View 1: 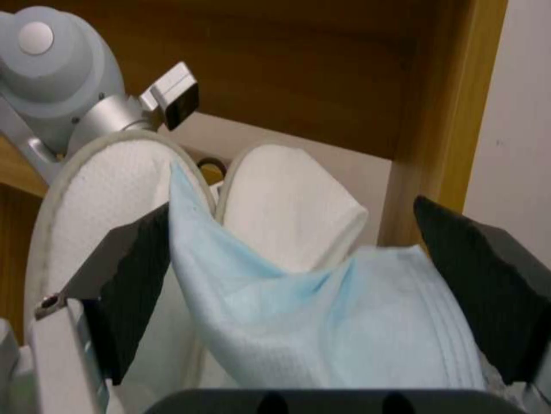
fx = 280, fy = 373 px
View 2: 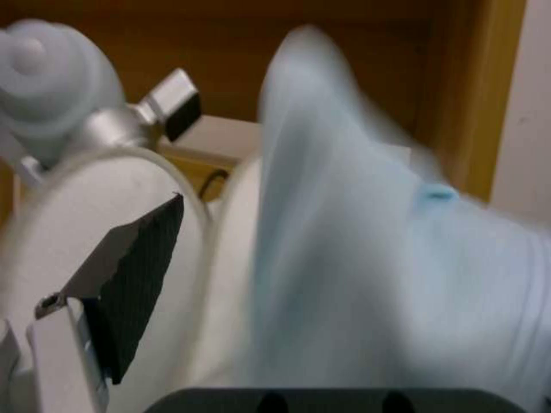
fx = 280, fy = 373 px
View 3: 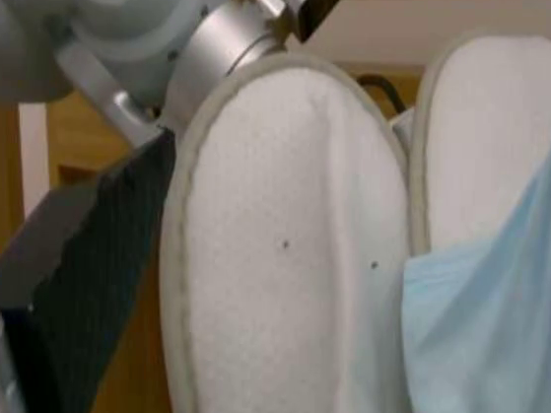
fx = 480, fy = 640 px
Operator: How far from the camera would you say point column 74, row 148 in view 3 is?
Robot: 0.644 meters.
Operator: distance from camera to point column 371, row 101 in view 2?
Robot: 0.595 meters.
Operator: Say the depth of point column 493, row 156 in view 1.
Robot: 0.803 meters.
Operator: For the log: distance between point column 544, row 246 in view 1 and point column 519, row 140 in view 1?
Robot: 0.237 meters.
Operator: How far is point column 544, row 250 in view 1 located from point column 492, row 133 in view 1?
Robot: 0.285 meters.
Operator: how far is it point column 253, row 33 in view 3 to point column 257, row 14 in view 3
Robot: 0.012 meters.
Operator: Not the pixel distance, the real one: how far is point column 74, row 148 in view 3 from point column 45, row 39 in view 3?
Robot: 0.362 meters.
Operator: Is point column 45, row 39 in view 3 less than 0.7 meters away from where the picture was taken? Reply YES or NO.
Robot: YES.
